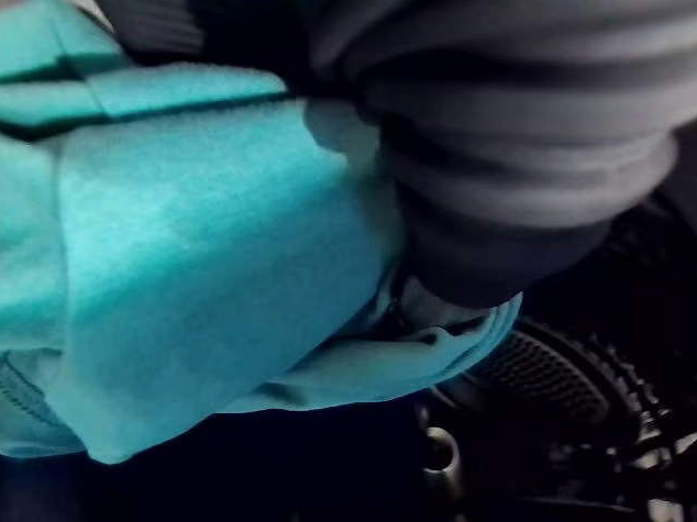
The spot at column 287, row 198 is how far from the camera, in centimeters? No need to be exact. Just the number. 7
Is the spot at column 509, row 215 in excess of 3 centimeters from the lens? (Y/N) Y
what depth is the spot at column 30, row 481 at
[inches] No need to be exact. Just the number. 4
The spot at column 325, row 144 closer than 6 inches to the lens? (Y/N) Y
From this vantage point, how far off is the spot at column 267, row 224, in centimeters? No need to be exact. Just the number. 7
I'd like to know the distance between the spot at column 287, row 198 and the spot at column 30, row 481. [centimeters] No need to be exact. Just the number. 12
